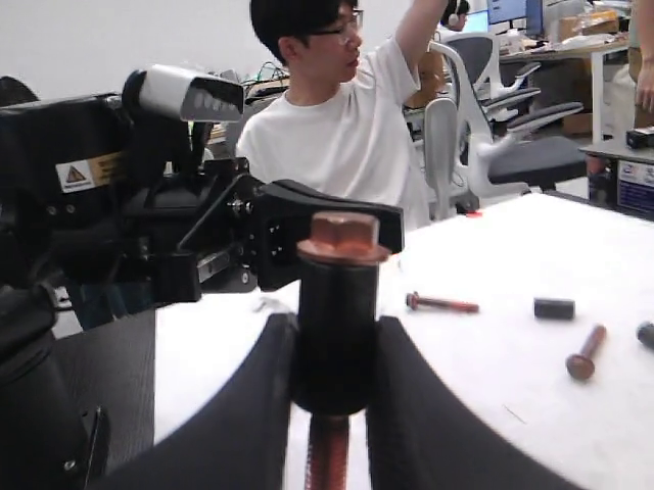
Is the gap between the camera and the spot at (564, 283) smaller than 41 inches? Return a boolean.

True

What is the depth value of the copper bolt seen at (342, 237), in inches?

4.2 inches

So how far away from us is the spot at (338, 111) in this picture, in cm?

96.6 centimetres

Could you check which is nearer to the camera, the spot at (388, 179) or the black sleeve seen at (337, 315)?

The black sleeve seen at (337, 315)

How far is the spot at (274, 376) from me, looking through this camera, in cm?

8.8 centimetres

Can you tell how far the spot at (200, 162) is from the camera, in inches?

10.8 inches

